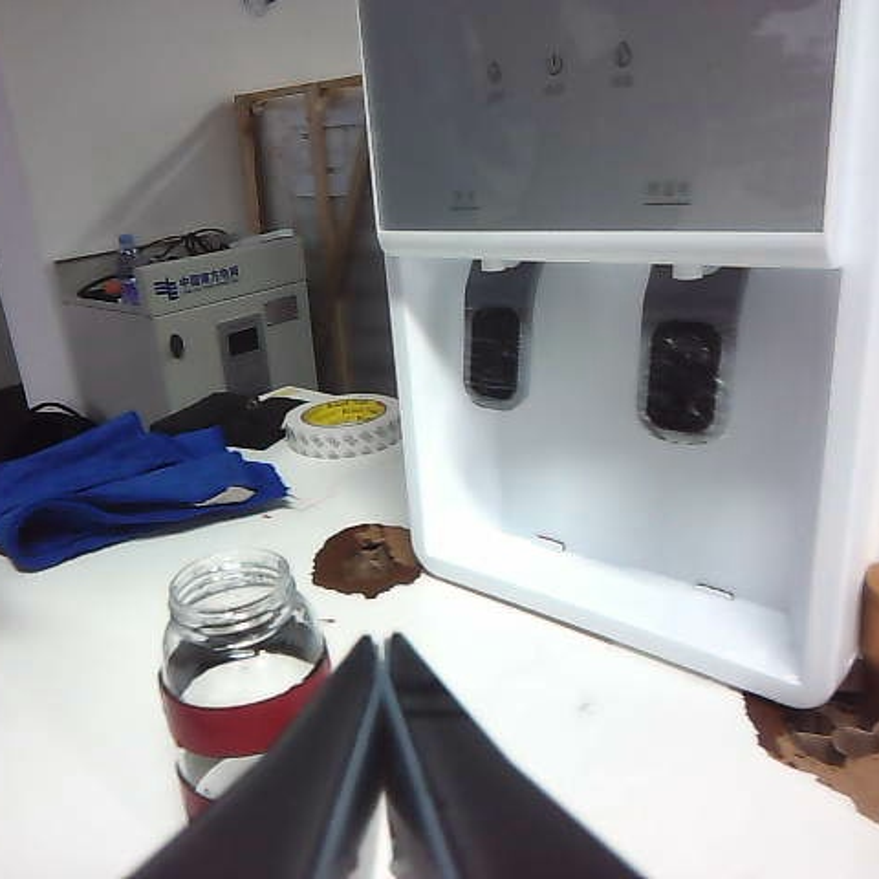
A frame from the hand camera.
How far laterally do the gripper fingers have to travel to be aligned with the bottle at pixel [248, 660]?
Probably 3.4 centimeters left.
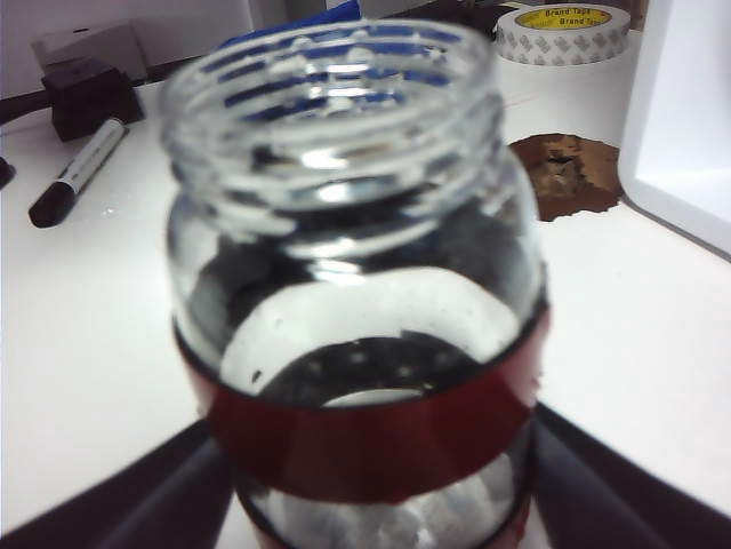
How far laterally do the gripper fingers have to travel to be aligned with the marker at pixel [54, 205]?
Probably 18.2 centimeters left.
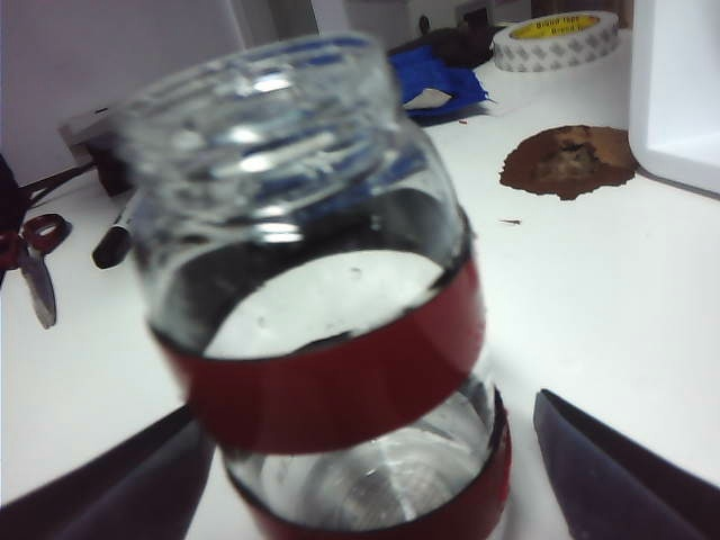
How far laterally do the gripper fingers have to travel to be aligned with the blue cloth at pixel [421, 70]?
Probably 4.5 centimeters right.
